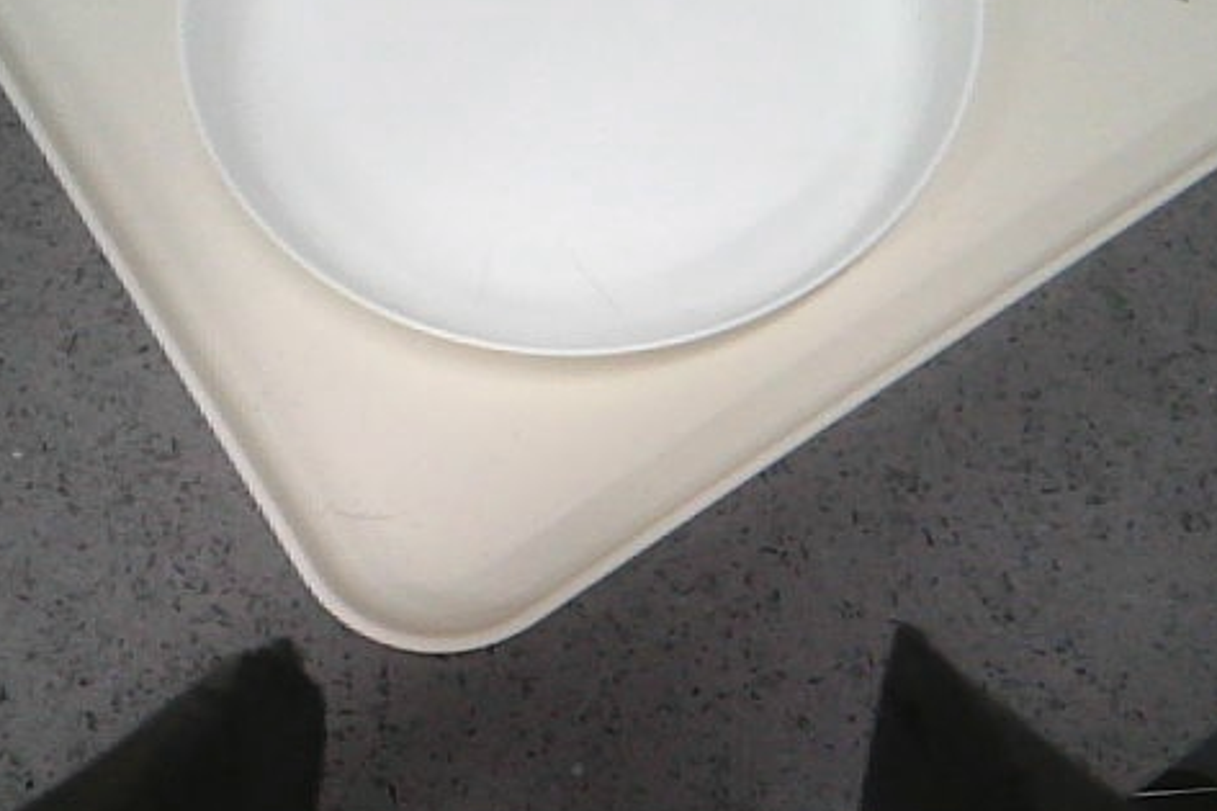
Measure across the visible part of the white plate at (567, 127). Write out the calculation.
Actual size ~ 17.4 cm
Edges: (201, 126), (955, 126)
Size in the image = 955 - 201 = 754 px
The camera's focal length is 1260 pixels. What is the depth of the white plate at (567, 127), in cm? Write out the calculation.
Distance = focal length * actual size / size in the image = 1260 * 17.4 / 754 = 29.1 cm
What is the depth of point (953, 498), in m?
0.275
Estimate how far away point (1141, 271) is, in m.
0.291
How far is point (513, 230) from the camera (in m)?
0.297
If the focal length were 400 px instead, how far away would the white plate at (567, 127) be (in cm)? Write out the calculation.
Distance = focal length * actual size / size in the image = 400 * 17.4 / 754 = 9.2 cm
